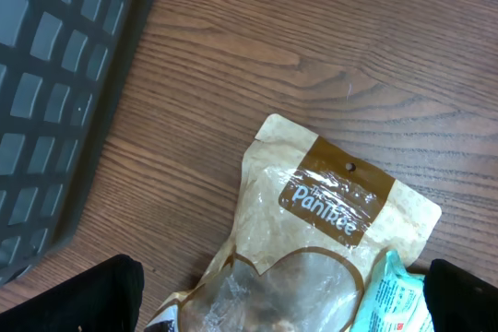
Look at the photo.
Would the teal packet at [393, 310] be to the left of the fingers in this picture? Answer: no
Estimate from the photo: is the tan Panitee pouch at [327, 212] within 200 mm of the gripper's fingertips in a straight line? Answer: yes
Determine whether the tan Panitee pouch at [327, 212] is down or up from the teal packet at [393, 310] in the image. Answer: up
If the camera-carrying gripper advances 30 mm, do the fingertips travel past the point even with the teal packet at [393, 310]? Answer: no
